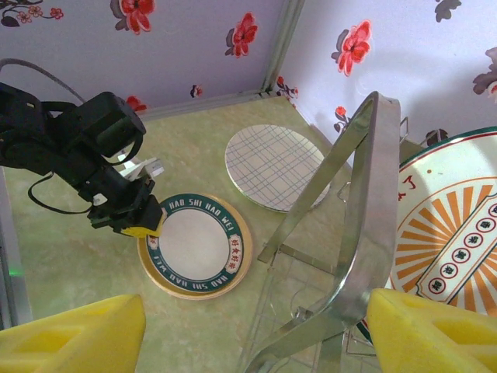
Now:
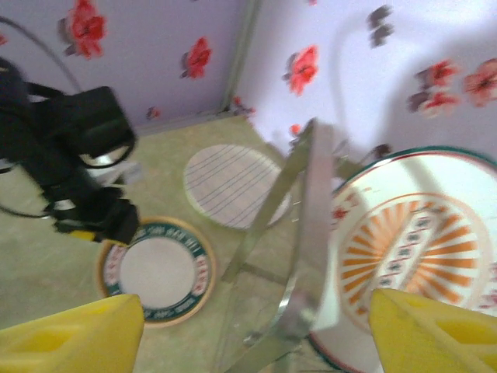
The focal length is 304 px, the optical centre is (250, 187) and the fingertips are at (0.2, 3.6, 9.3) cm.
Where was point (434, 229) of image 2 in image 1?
out of view
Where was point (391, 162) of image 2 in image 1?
[461, 142]
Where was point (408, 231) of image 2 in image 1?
[481, 217]
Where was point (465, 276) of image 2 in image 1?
out of view
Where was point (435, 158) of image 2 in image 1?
out of view
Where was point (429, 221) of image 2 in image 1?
out of view
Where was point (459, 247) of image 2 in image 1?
out of view
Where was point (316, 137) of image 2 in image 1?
[378, 111]
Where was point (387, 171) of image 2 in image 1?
[455, 152]
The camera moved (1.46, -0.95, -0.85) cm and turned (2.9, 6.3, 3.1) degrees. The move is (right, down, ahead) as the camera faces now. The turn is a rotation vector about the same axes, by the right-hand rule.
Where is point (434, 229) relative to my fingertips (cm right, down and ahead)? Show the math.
Match in image 1: out of view, so can't triangulate
Depth by eye ≈ 21.2 cm
Right of the camera ≈ 13.0 cm
Down from the camera ≈ 3.0 cm
From the fingertips = (right, down, depth) - fingertips = (13.0, 3.0, 21.2) - (0.2, 3.6, 9.3) = (12.8, -0.6, 11.9) cm
If I closed now, would that point be between the fingertips? no
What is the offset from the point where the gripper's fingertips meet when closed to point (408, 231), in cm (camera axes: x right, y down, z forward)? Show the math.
Match in image 1: (481, 217)
Lens distortion: small
Without the rotation = (481, 217) rotated by (-2.9, -6.3, -3.1) degrees = (435, 219)
Parallax in x = 435 - 408 = 27 px
Pixels from centre = 435 - 250 = 185 px
Depth = (focal length * move right - pixels from centre * move ahead) / parallax = (304 * 1.46 - 185 * (-0.85)) / 27 = (443.84 - (-157.25)) / 27 = 601.09 / 27 = 22.3 cm
Right of the camera = (x - centre x) * depth / focal length = (408 - 250) * 22.3 / 304 = 11.6 cm
Down from the camera = (y - centre y) * depth / focal length = (231 - 187) * 22.3 / 304 = 3.2 cm
From the fingertips = (right, down, depth) - fingertips = (11.6, 3.2, 22.3) - (0.2, 3.6, 9.3) = (11.4, -0.4, 13.0) cm
If I closed now, would that point be between the fingertips? no
